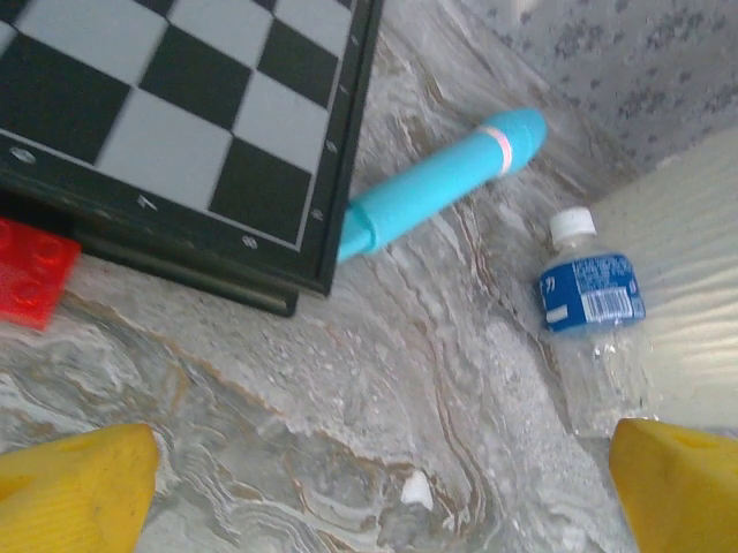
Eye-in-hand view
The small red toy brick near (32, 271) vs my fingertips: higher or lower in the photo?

higher

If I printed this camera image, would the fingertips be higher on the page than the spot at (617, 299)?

no

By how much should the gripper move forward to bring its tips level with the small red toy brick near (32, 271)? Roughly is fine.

about 7 centimetres

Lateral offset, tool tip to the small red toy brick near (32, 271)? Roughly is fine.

left: 12 centimetres

